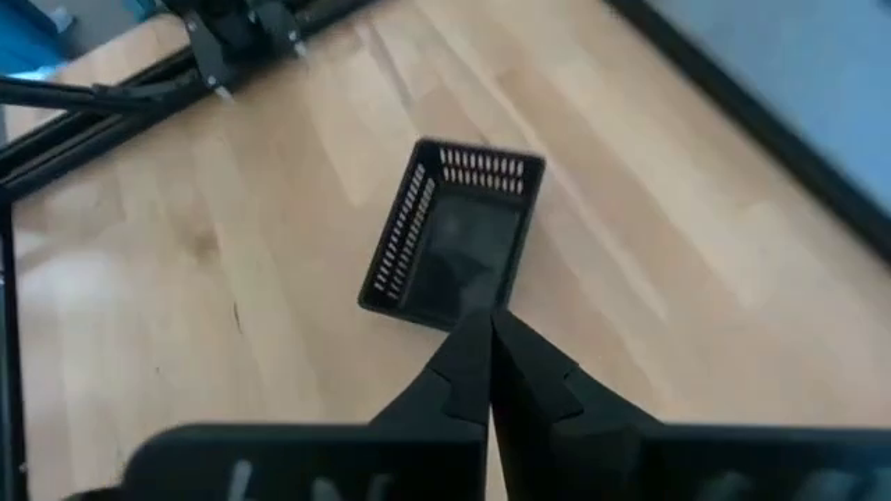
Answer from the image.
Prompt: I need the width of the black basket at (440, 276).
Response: Maybe 11.8 cm.

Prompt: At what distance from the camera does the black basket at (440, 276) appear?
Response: Around 40.1 cm.

